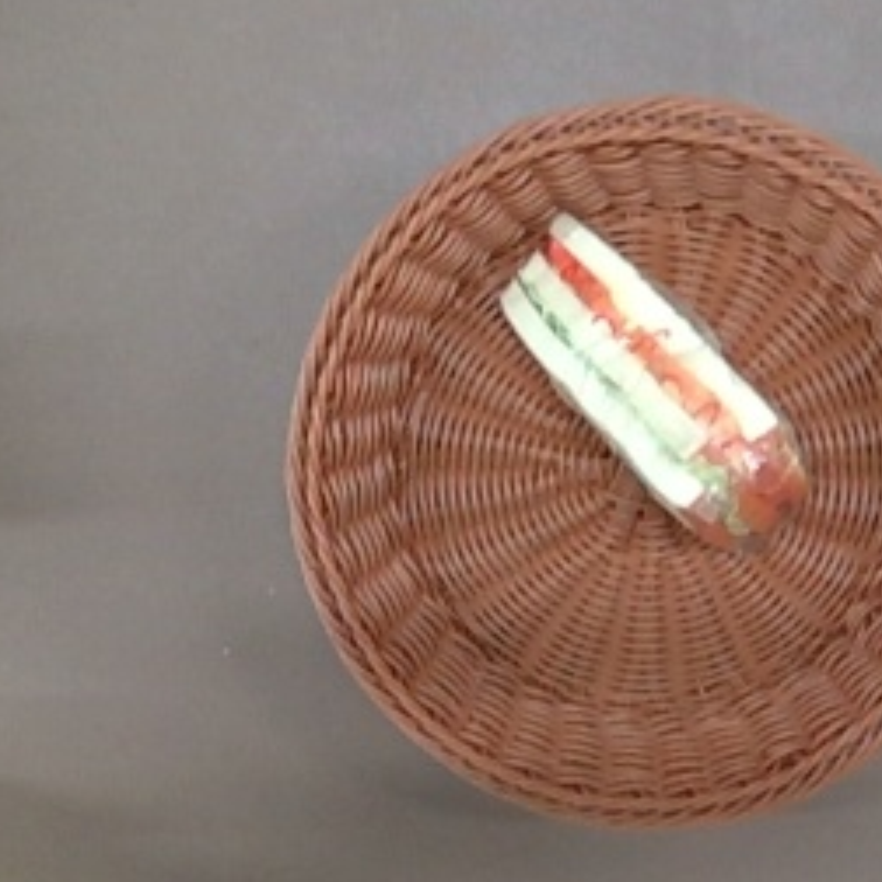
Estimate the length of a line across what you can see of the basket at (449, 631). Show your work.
Actual span ≈ 29.0 cm
Opposite edges: (654, 99), (654, 824)
Span in the image = 824 - 99 = 725 px
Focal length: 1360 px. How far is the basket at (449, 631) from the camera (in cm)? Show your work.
Distance from the camera = focal length × actual span / span in the image = 1360 × 29.0 / 725 = 54.4 cm
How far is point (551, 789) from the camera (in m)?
0.573
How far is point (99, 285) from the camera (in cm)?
59.0
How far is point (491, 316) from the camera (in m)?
0.573
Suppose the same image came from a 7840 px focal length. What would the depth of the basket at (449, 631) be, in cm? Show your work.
Distance from the camera = focal length × actual span / span in the image = 7840 × 29.0 / 725 = 313.6 cm
